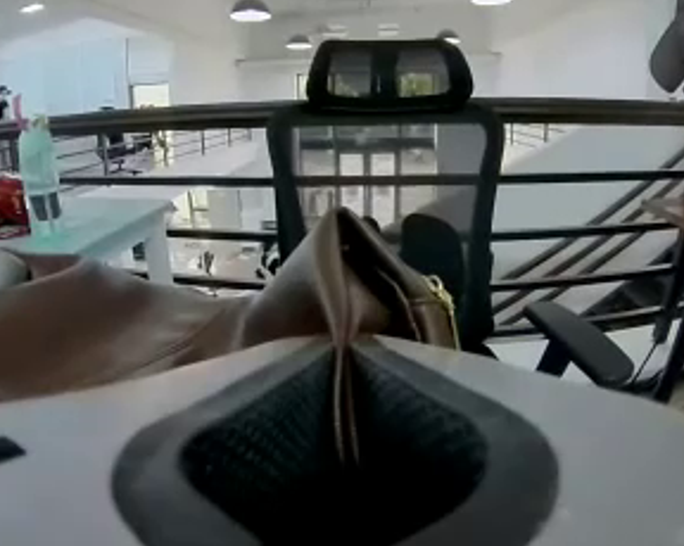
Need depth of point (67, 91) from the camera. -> The distance between the camera and point (67, 91) comes out to 4302 mm.
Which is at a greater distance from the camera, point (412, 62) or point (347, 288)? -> In terms of distance to the camera, between point (412, 62) and point (347, 288) the larger belongs to point (412, 62).
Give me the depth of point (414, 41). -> From the viewpoint of this photo, point (414, 41) is 651 mm away.
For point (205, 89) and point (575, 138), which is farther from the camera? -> Comparing point (205, 89) with point (575, 138), the object at greater depth is point (205, 89).
